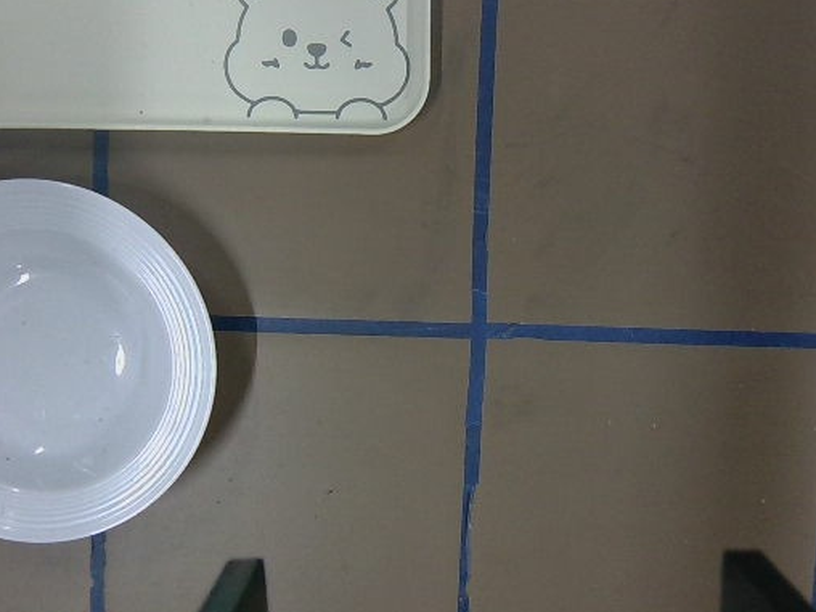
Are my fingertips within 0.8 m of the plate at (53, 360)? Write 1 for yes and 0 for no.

1

